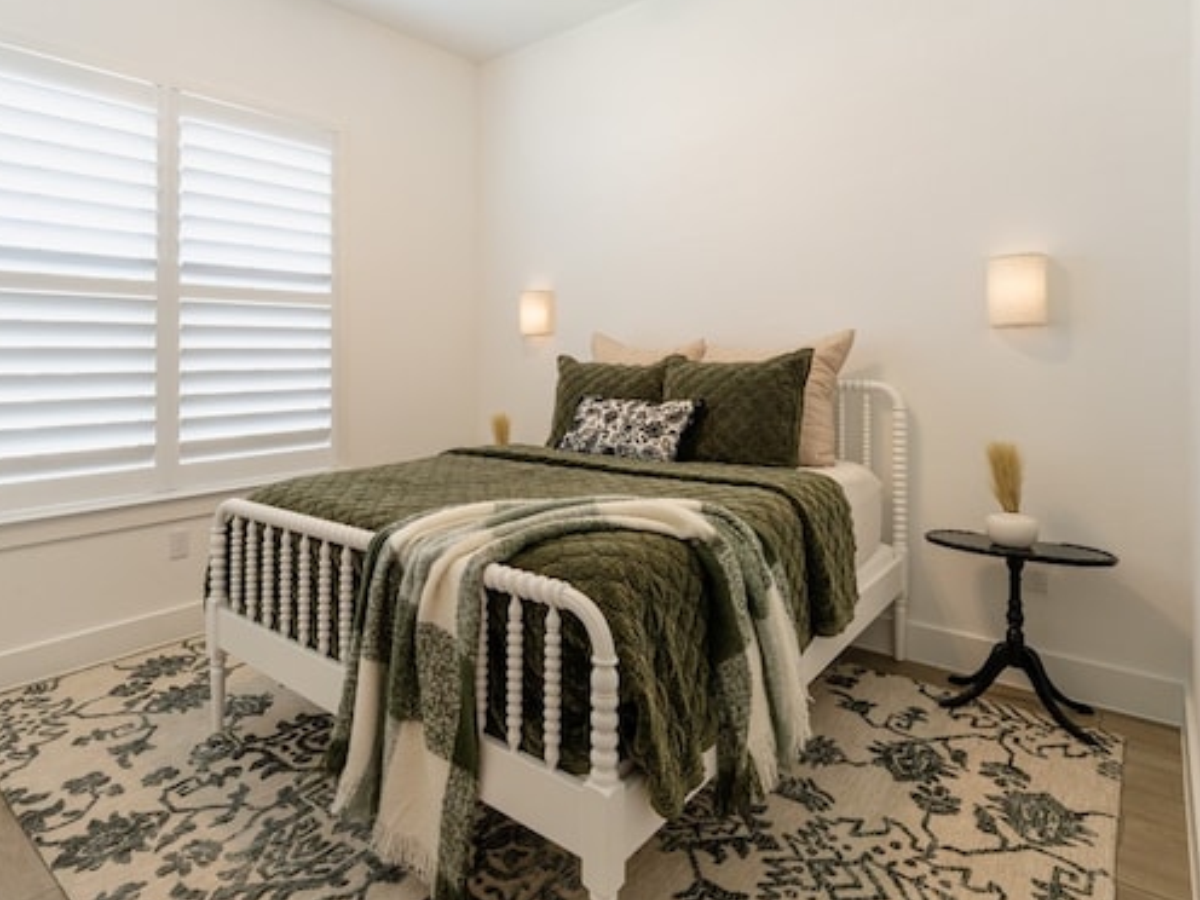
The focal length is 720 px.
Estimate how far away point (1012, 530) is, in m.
2.40
